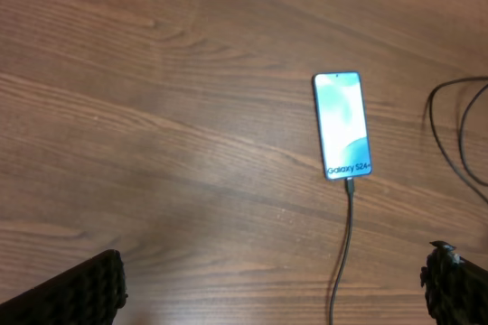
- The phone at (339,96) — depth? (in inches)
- around 17.1 in
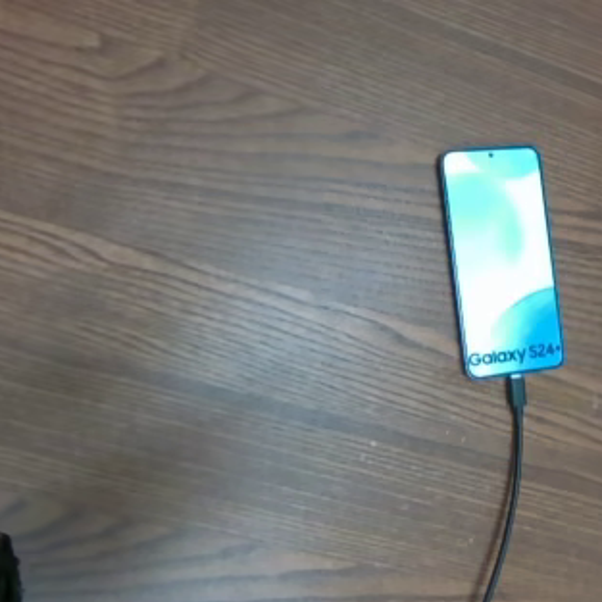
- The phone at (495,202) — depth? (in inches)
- around 16.9 in
